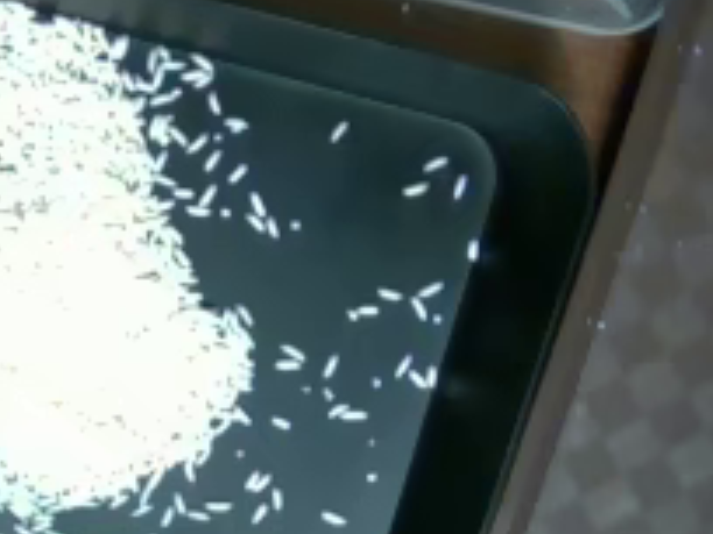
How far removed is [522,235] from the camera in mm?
319

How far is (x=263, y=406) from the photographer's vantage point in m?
0.314

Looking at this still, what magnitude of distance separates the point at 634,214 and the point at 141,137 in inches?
5.21

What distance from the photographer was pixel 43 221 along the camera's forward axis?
0.298 m

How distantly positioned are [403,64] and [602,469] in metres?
0.124

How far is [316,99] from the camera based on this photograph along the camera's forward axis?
30.9 cm

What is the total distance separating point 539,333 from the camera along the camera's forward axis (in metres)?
0.311

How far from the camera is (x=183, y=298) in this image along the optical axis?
1.007 ft

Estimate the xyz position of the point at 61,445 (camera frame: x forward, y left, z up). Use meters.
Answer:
(0.304, 0.081, -0.049)

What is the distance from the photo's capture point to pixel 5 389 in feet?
0.984

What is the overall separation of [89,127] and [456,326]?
0.112 m

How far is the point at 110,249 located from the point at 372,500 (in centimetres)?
10.1

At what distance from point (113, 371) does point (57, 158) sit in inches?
2.36

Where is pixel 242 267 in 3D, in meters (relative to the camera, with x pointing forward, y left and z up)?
(0.309, 0.031, 0.000)

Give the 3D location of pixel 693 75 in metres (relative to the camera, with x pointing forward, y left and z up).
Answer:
(0.329, -0.084, 0.050)

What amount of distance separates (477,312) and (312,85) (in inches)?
2.96

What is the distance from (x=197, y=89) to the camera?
30.3 cm

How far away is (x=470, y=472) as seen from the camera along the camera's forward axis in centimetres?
31.6
